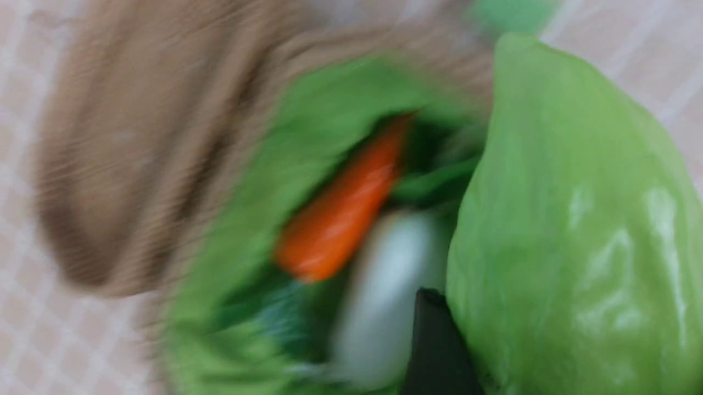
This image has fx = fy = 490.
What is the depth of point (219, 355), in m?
0.30
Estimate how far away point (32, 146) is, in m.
0.45
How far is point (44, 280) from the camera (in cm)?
47.2
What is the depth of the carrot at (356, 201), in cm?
29.9
